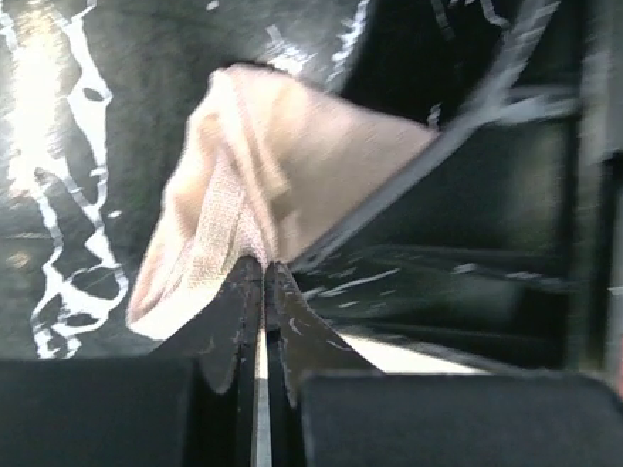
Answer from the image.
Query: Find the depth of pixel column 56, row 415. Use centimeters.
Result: 3.4 centimeters
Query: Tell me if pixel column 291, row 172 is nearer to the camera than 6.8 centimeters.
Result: No
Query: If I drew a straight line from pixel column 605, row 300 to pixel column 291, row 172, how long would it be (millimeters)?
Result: 90 millimeters
